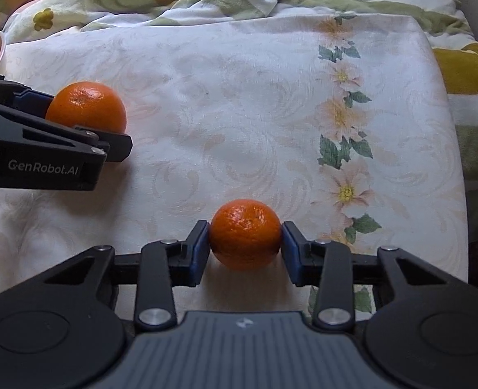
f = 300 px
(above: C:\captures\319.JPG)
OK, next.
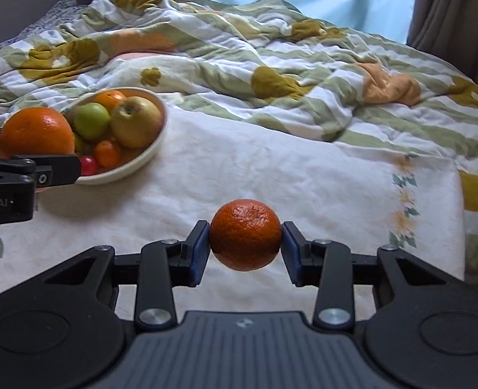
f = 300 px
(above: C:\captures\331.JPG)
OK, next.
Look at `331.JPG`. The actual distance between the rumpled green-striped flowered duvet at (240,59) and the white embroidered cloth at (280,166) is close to 56 cm.
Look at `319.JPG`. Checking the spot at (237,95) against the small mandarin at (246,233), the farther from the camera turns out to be the spot at (237,95).
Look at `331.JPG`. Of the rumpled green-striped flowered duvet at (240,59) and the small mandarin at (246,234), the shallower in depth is the small mandarin.
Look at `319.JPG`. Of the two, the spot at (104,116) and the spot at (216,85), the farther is the spot at (216,85).
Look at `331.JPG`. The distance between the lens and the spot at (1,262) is 29 cm.
